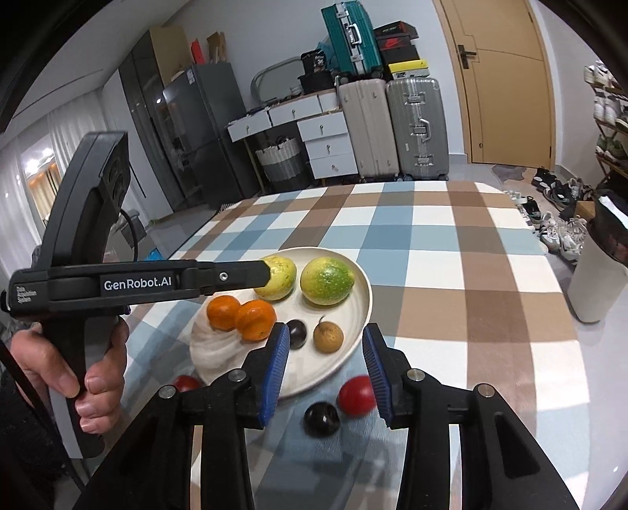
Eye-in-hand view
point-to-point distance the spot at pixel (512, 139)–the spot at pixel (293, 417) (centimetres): 235.4
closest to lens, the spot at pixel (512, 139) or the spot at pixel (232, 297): spot at pixel (232, 297)
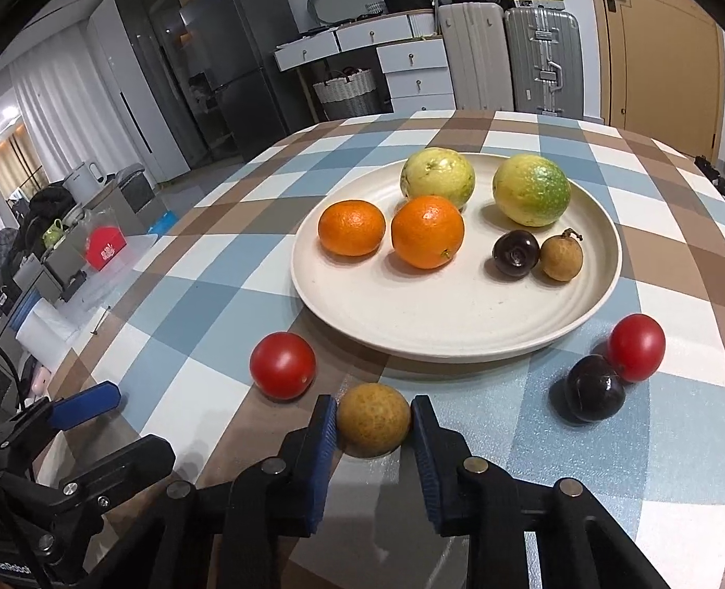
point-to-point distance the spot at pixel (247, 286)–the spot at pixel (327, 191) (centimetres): 13.7
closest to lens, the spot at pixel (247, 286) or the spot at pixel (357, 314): spot at pixel (357, 314)
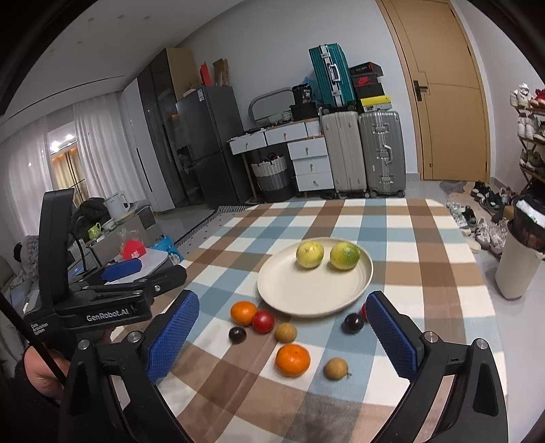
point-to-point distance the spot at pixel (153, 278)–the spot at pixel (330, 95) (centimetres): 183.1
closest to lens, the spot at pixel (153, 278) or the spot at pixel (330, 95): spot at pixel (153, 278)
